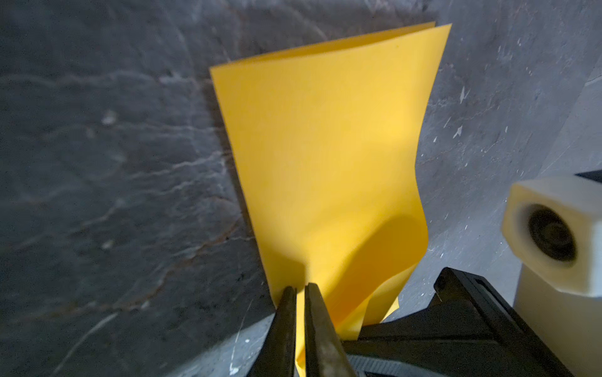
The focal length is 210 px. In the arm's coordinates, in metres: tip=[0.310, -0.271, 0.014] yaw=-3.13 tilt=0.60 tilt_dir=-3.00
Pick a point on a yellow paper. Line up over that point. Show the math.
Yellow paper: at (323, 107)
Spot straight below the gripper: (293, 293)
Offset right in the picture ≈ 0.009 m
Offset up in the picture ≈ 0.076 m
Picture right, in the arm's axes = (cos(yaw), sin(yaw)) = (cos(-3.13), sin(-3.13)) = (-1.000, -0.012)
Picture up, in the arm's axes = (-sin(yaw), cos(yaw)) = (0.012, -1.000)
Move = offset right * picture right + offset up * picture up = 0.009 * (-1.000, -0.012) + 0.076 * (0.012, -1.000) = (-0.008, -0.076) m
Goal = tip + move = (0.310, -0.271) + (-0.008, -0.076) = (0.302, -0.347) m
Length of the move = sqrt((-0.008)^2 + (-0.076)^2) = 0.076 m
Lined up to begin with (within 0.02 m)? 0.076 >= 0.02, so no
